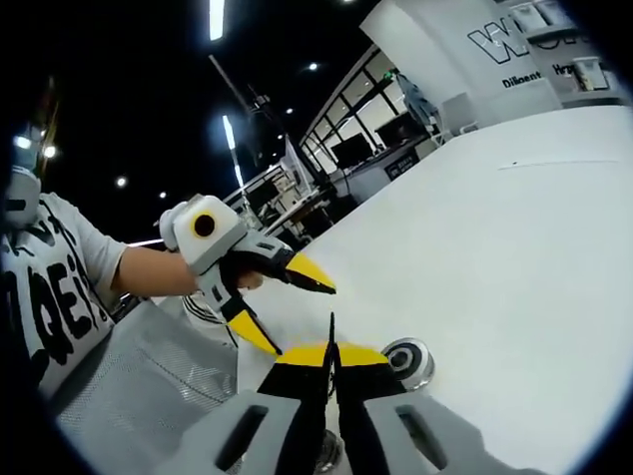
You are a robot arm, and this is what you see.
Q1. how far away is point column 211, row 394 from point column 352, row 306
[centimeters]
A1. 22.6

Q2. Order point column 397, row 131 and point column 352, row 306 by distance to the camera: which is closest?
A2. point column 352, row 306

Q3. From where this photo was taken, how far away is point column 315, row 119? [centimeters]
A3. 423.2

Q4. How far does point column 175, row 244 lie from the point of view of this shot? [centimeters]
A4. 20.0

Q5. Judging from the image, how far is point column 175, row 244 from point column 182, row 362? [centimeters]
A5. 16.8

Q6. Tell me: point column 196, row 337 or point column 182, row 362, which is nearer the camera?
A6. point column 182, row 362

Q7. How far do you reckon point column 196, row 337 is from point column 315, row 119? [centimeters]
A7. 486.6

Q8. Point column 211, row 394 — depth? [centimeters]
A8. 19.2

